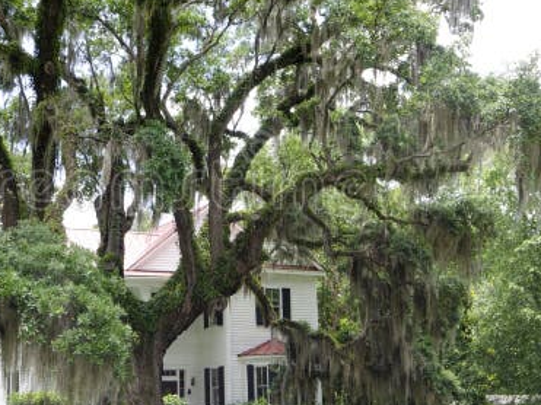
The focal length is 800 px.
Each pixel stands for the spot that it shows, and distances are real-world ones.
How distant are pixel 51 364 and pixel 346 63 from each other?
777 centimetres

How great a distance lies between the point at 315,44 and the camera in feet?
50.1

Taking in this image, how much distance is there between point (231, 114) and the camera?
1683 centimetres

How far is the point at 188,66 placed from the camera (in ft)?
58.1

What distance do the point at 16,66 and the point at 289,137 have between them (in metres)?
6.47

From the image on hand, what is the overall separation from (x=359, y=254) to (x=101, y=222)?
6.12 meters

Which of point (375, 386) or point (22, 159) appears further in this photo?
point (375, 386)

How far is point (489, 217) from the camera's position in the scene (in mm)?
17983

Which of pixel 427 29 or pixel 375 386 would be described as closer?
pixel 427 29

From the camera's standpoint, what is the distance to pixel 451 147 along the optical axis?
1481 centimetres

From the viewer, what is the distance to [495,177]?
83.0ft

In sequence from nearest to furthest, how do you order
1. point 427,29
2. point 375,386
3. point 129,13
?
point 427,29 → point 129,13 → point 375,386

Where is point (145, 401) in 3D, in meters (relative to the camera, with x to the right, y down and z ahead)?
(-2.58, 4.08, 16.32)

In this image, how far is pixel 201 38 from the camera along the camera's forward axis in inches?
718

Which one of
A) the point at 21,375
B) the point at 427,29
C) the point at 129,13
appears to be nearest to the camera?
the point at 21,375

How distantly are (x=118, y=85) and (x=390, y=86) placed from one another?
651cm

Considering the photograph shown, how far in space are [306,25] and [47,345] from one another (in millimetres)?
8525

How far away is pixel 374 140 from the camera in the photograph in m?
15.8

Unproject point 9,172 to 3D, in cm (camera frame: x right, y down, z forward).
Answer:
(-511, -58, 1514)

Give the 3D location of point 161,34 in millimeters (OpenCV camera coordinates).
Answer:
(-2015, -3115, 14493)

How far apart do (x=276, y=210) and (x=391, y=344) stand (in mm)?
6106

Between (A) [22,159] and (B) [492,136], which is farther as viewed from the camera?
(A) [22,159]

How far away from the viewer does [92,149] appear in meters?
14.9
